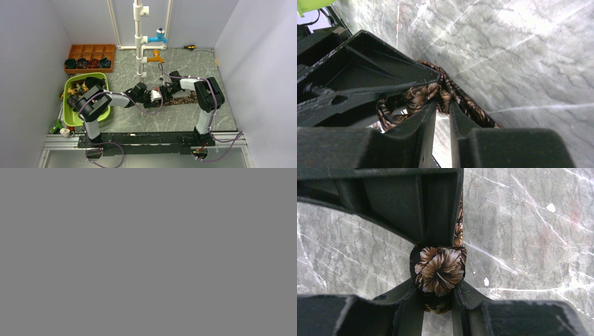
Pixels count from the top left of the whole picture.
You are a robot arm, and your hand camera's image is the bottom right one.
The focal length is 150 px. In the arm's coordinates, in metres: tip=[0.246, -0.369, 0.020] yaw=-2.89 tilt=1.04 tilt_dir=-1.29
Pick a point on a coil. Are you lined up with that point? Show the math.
Coil: at (439, 269)
Spot straight below the gripper: (438, 270)
Gap right in the picture ≈ 0.003 m
Gap up in the picture ≈ -0.001 m
Picture right, in the arm's axes = (cos(yaw), sin(yaw)) = (cos(-2.89), sin(-2.89)) = (-0.969, -0.249)
Picture up, in the arm's axes = (-sin(yaw), cos(yaw)) = (0.249, -0.969)
Move = gap right × picture right + gap up × picture up = 0.003 × (-0.969, -0.249) + (-0.001) × (0.249, -0.969) = (-0.003, 0.000) m
Target = tip + move = (0.246, -0.369) + (-0.003, 0.000) = (0.243, -0.369) m
Distance to move = √((-0.003)² + 0.000²) = 0.003 m
Lined up (within 0.02 m)? 0.003 < 0.02, so yes
